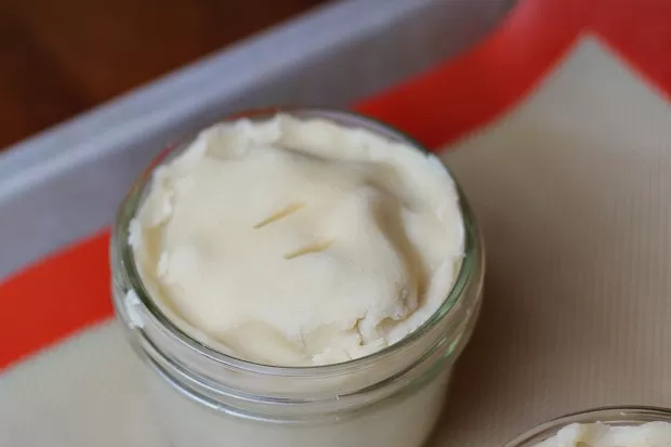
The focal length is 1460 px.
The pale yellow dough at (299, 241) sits 27.1 centimeters from the camera.
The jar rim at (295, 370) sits 25.8 centimeters from the camera.
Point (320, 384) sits 26.1 centimeters from the camera.
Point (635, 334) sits 31.4 centimeters from the camera.
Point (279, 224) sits 27.4 centimeters from the camera.
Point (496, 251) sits 33.2 centimeters from the camera.
